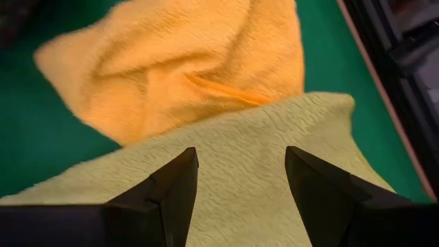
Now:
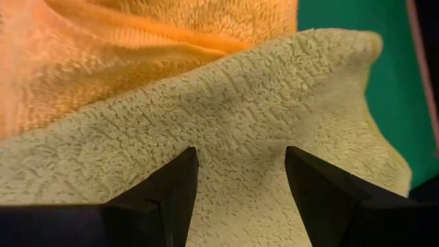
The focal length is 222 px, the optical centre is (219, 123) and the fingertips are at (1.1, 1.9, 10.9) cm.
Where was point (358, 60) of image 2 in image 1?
[342, 110]
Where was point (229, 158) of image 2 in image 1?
[267, 167]
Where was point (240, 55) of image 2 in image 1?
[269, 105]
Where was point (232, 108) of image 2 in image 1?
[270, 133]
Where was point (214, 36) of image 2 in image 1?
[253, 94]
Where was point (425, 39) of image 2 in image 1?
[391, 100]
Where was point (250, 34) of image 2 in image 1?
[275, 95]
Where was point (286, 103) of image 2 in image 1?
[303, 133]
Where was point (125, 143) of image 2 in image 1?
[202, 149]
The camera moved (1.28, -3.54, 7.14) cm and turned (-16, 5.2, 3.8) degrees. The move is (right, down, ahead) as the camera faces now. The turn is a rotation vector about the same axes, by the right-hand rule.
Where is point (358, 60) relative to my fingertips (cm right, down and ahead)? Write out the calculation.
Match in image 1: (342, 110)
Lens distortion: small
Without the rotation = (342, 110) rotated by (16, -5.2, -3.8) degrees = (320, 39)
Parallax in x = 320 - 358 = -38 px
Pixels from centre = 320 - 219 = 101 px
Depth = (focal length * move right - pixels from centre * move ahead) / parallax = (222 * 1.28 - 101 * 7.14) / (-38) = (284.16 - 721.14) / (-38) = -436.98 / (-38) = 11.5 cm
Right of the camera = (x - centre x) * depth / focal length = (358 - 219) * 11.5 / 222 = 7.2 cm
Down from the camera = (y - centre y) * depth / focal length = (60 - 123) * 11.5 / 222 = -3.3 cm
Offset = (right, down, depth) - fingertips = (7.2, -3.3, 11.5) - (1.1, 1.9, 10.9) = (6.1, -5.2, 0.6) cm
Between the fingers? no
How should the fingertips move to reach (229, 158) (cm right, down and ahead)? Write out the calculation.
Match in image 1: (267, 167)
Lens distortion: small
Without the rotation = (267, 167) rotated by (16, -5.2, -3.8) degrees = (246, 102)
Parallax in y = 102 - 158 = -56 px
Pixels from centre = 102 - 123 = -21 px
Depth = (focal length * move down - pixels from centre * move ahead) / parallax = (222 * (-3.54) - (-21) * 7.14) / (-56) = (-785.88 - (-149.94)) / (-56) = -635.94 / (-56) = 11.4 cm
Right of the camera = (x - centre x) * depth / focal length = (229 - 219) * 11.4 / 222 = 0.5 cm
Down from the camera = (y - centre y) * depth / focal length = (158 - 123) * 11.4 / 222 = 1.8 cm
Offset = (right, down, depth) - fingertips = (0.5, 1.8, 11.4) - (1.1, 1.9, 10.9) = (-0.6, -0.1, 0.5) cm
Between the fingers? yes
